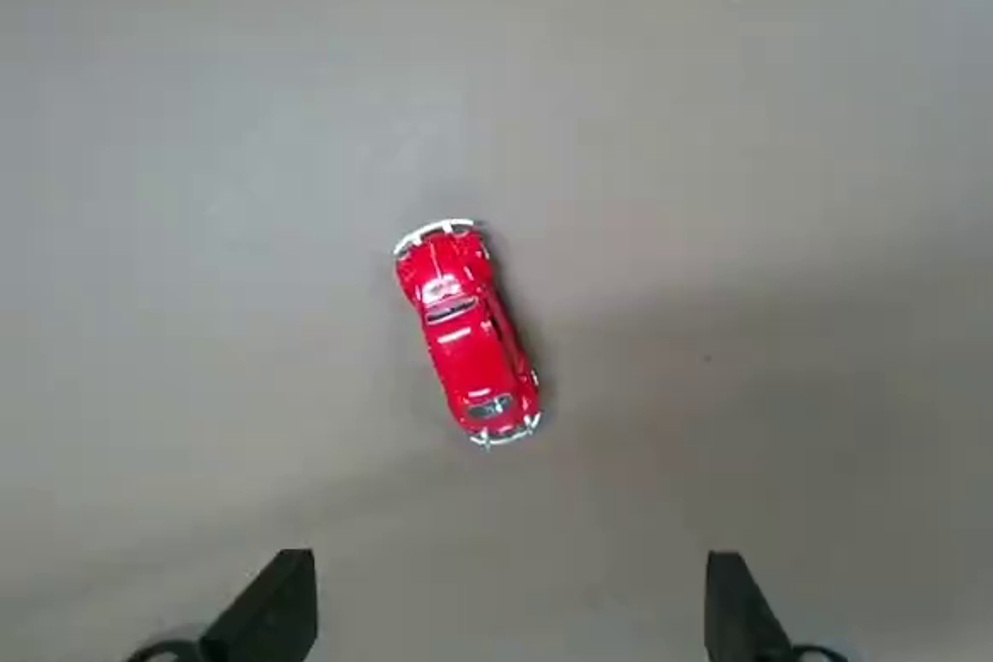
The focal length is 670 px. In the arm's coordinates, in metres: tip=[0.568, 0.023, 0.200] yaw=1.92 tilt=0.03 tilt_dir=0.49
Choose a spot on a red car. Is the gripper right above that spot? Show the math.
Red car: at (441, 260)
Spot straight below the gripper: (538, 388)
Gap right in the picture ≈ -0.046 m
Gap up in the picture ≈ 0.066 m
Picture right, in the arm's axes = (cos(yaw), sin(yaw)) = (cos(1.92), sin(1.92)) = (-0.342, 0.940)
Picture up, in the arm's axes = (-sin(yaw), cos(yaw)) = (-0.940, -0.342)
Move = gap right × picture right + gap up × picture up = -0.046 × (-0.342, 0.940) + 0.066 × (-0.940, -0.342) = (-0.046, -0.066) m
Goal = tip + move = (0.568, 0.023) + (-0.046, -0.066) = (0.522, -0.043) m
Length of the move = √((-0.046)² + (-0.066)²) = 0.080 m
Lined up (within 0.02 m)? 0.080 ≥ 0.02, so no
